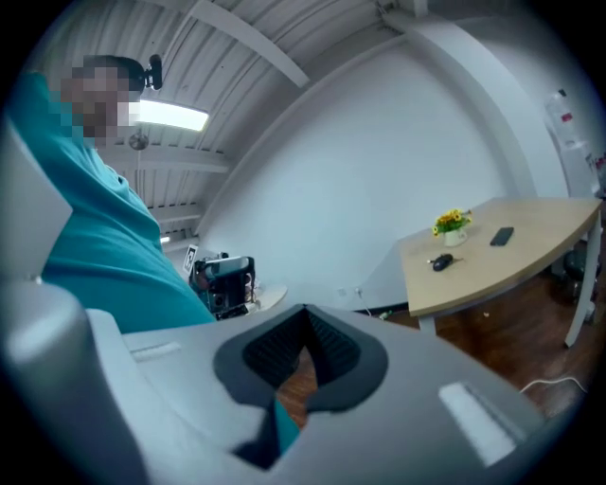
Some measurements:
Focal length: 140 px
The spot at pixel (173,206) appears at a camera distance of 9 ft.
The depth at the spot at pixel (367,263) is 4 ft.
In this image, the depth of the spot at pixel (179,239) is roughly 13 ft.
From the viewpoint of this photo, the spot at pixel (386,301) is 4 ft away.
Of the spot at pixel (259,208) and the spot at pixel (422,311), the camera is farther from the spot at pixel (259,208).
The spot at pixel (422,311) and the spot at pixel (259,208) sit about 7 ft from each other.
